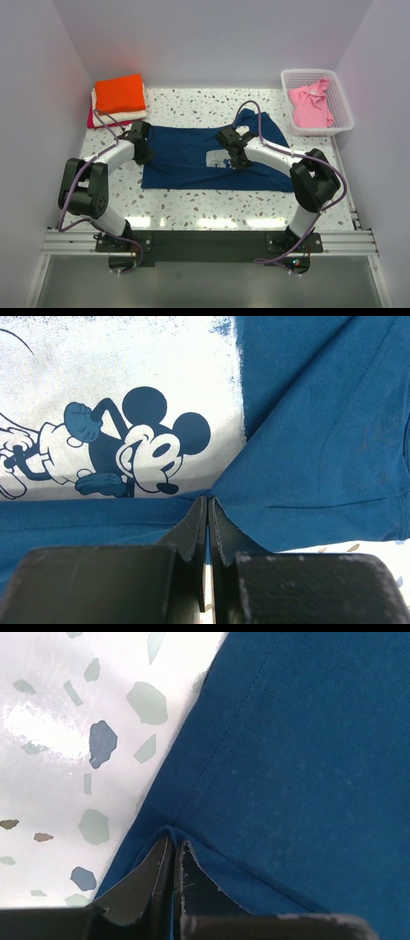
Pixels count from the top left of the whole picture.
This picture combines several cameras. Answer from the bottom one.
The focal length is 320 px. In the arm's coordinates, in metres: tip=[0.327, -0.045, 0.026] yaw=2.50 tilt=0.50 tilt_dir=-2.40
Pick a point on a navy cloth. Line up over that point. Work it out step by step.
Navy cloth: at (319, 741)
Spot straight below the gripper: (173, 832)
Gap right in the picture ~ 0.072 m
Gap up in the picture ~ 0.044 m
Picture right, in the arm's axes = (cos(yaw), sin(yaw)) = (cos(2.50), sin(2.50)) = (-0.801, 0.598)
Picture up, in the arm's axes = (-sin(yaw), cos(yaw)) = (-0.598, -0.801)
Move = gap right * picture right + gap up * picture up = 0.072 * (-0.801, 0.598) + 0.044 * (-0.598, -0.801) = (-0.084, 0.008) m
Goal = tip + move = (0.327, -0.045) + (-0.084, 0.008) = (0.243, -0.037) m
Distance to move = sqrt((-0.084)**2 + 0.008**2) = 0.084 m
Lined up already (within 0.02 m)? 0.084 >= 0.02, so no
